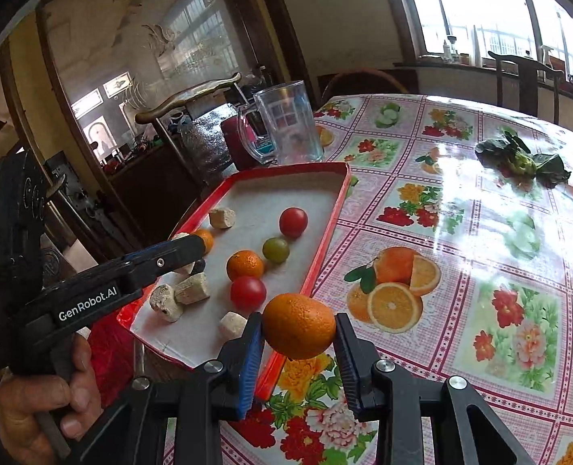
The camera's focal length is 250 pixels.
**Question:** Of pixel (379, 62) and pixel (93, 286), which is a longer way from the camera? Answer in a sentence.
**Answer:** Of the two, pixel (379, 62) and pixel (93, 286), the farther is pixel (379, 62).

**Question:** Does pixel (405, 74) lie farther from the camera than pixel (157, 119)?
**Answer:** Yep.

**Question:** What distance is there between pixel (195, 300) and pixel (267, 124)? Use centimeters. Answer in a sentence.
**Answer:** The distance from pixel (195, 300) to pixel (267, 124) is 27.9 cm.

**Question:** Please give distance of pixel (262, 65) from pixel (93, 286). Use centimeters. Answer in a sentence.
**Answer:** As the crow flies, pixel (262, 65) to pixel (93, 286) is 176.2 cm.

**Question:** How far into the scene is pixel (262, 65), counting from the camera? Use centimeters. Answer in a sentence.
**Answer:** Measured from the camera, pixel (262, 65) is 140.7 cm away.

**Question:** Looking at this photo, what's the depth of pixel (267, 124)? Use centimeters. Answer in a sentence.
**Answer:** The distance from the camera to pixel (267, 124) is 36.6 cm.

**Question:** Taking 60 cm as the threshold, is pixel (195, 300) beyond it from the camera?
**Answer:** Nope.

